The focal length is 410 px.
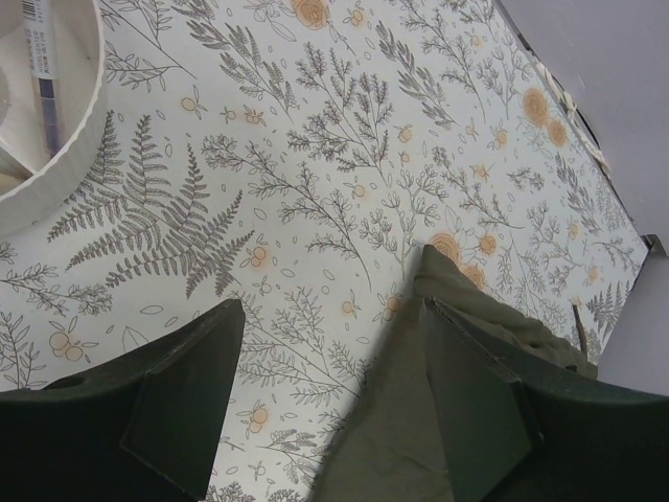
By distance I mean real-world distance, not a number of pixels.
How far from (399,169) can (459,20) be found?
16.4 cm

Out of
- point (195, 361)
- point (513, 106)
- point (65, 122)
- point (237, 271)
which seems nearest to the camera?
point (195, 361)

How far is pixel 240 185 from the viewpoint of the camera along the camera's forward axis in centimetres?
27.5

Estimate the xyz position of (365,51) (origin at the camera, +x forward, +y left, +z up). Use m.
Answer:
(0.326, -0.024, 0.163)

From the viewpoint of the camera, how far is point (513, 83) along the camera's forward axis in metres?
0.406

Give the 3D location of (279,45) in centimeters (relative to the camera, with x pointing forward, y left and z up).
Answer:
(29.2, 4.0, 15.0)

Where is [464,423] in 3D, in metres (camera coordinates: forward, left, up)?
(0.100, -0.032, -0.041)

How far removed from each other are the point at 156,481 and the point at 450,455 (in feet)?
0.248

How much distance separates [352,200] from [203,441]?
0.760 feet

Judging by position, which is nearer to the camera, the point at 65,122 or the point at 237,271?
the point at 65,122

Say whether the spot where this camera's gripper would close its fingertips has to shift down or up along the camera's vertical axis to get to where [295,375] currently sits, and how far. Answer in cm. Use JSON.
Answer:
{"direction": "down", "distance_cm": 6.5}

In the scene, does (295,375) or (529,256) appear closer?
(295,375)

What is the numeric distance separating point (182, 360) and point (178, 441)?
18 millimetres

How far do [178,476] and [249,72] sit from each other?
260 mm

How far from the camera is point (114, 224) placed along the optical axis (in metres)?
0.240

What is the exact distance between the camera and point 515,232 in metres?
0.398

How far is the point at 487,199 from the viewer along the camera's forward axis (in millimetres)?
381

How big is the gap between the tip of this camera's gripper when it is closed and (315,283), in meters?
0.149

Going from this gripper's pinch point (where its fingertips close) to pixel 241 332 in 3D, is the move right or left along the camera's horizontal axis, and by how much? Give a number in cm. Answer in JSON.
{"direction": "left", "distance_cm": 3.3}

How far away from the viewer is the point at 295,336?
289 mm

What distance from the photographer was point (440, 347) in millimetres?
123

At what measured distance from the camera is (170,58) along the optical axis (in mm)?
258

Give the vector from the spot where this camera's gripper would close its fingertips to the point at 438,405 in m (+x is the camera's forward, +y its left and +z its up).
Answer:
(-0.023, -0.033, -0.027)

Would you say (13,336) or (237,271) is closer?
(13,336)

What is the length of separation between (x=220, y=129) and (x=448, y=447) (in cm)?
23.4

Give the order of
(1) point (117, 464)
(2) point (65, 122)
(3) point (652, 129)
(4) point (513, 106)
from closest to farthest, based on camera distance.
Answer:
1. (1) point (117, 464)
2. (2) point (65, 122)
3. (4) point (513, 106)
4. (3) point (652, 129)

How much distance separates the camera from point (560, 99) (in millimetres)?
466
